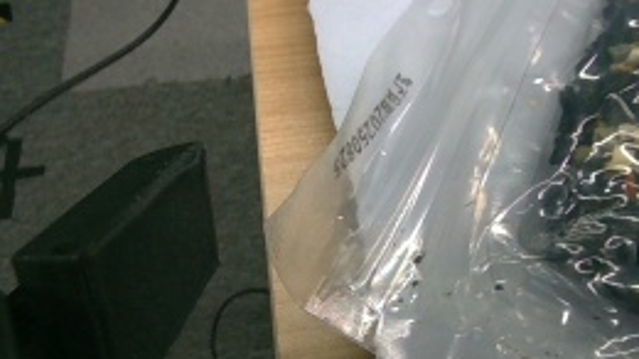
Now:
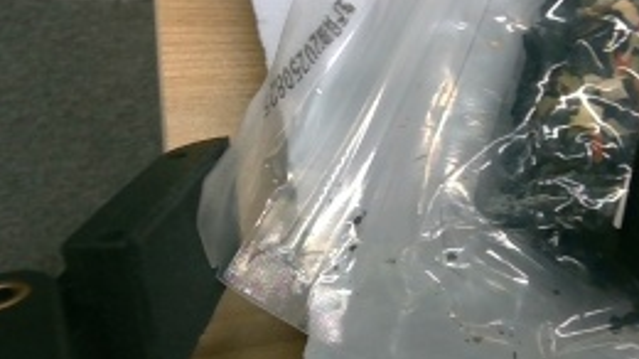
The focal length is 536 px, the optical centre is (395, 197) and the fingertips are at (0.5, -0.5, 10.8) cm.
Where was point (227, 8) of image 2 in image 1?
[310, 97]
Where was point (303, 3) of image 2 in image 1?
[369, 81]
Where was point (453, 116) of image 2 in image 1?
[497, 167]
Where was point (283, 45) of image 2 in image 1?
[351, 116]
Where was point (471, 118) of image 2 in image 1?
[514, 167]
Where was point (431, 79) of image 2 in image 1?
[477, 138]
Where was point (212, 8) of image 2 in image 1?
[299, 98]
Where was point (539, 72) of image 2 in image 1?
[573, 125]
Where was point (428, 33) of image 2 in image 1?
[474, 98]
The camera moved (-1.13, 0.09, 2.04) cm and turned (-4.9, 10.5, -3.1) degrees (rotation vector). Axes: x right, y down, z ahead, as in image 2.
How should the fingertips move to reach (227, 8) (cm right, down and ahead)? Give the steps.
Match in image 1: (310, 97)
Lens distortion: small
With the camera's turn undone = (310, 97) rotated by (4.9, -10.5, 3.1) degrees = (209, 35)
Parallax in y = 35 - 8 = 27 px
Pixels from centre = 35 - 197 = -162 px
Depth = (focal length * move down - pixels from centre * move ahead) / parallax = (536 * 0.09 - (-162) * 2.04) / 27 = (48.24 - (-330.48)) / 27 = 378.72 / 27 = 14.0 cm
Right of the camera = (x - centre x) * depth / focal length = (227 - 395) * 14.0 / 536 = -4.4 cm
Down from the camera = (y - centre y) * depth / focal length = (8 - 197) * 14.0 / 536 = -4.9 cm
From the fingertips = (right, down, depth) - fingertips = (-4.4, -4.9, 14.0) - (0.5, -0.5, 10.8) = (-4.9, -4.4, 3.2) cm
Between the fingers? no
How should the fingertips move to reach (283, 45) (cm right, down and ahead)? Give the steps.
Match in image 1: (351, 116)
Lens distortion: small
With the camera's turn undone = (351, 116) rotated by (4.9, -10.5, 3.1) degrees = (254, 60)
Parallax in x = 254 - 283 = -29 px
Pixels from centre = 254 - 395 = -141 px
Depth = (focal length * move right - pixels from centre * move ahead) / parallax = (536 * (-1.13) - (-141) * 2.04) / (-29) = (-605.68 - (-287.64)) / (-29) = -318.04 / (-29) = 11.0 cm
Right of the camera = (x - centre x) * depth / focal length = (283 - 395) * 11.0 / 536 = -2.3 cm
Down from the camera = (y - centre y) * depth / focal length = (45 - 197) * 11.0 / 536 = -3.1 cm
From the fingertips = (right, down, depth) - fingertips = (-2.3, -3.1, 11.0) - (0.5, -0.5, 10.8) = (-2.8, -2.6, 0.2) cm
Between the fingers? no
